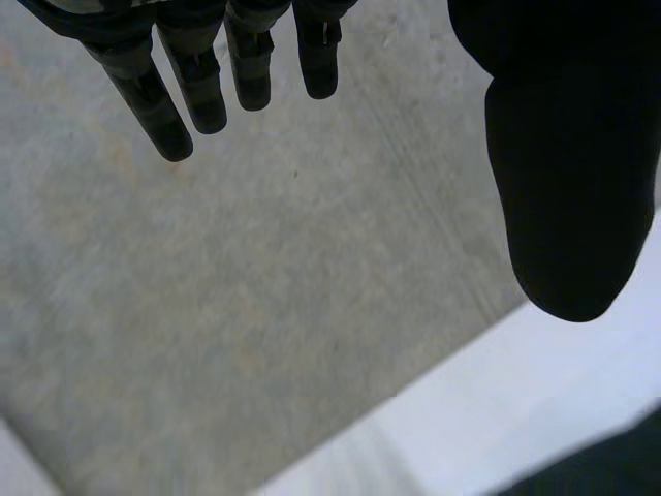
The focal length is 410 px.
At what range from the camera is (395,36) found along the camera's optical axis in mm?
518

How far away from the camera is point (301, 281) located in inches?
20.19

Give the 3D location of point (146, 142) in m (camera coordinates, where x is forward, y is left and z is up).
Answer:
(0.471, 0.216, 0.128)

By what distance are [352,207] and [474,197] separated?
172mm

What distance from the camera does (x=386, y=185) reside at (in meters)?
0.527

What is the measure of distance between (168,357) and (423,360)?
329 millimetres

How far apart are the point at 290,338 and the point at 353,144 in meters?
0.260

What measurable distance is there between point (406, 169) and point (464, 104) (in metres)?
0.120

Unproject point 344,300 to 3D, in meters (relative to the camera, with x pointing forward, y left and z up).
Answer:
(0.525, -0.017, -0.063)

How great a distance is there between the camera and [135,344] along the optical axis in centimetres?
48.0

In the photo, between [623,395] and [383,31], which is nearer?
[623,395]

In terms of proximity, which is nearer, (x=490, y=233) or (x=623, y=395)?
(x=623, y=395)

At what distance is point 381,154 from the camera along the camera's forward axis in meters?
0.524

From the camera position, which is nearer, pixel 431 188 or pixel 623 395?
pixel 623 395

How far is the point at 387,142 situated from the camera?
0.524 metres

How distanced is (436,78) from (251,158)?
0.869 feet

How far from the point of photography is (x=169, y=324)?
486 mm

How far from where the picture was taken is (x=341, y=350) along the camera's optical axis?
528mm

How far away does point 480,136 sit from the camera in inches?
21.68

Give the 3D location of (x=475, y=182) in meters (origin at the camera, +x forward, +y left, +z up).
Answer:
(0.551, -0.196, 0.094)

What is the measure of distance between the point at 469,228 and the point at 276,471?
41.0 cm
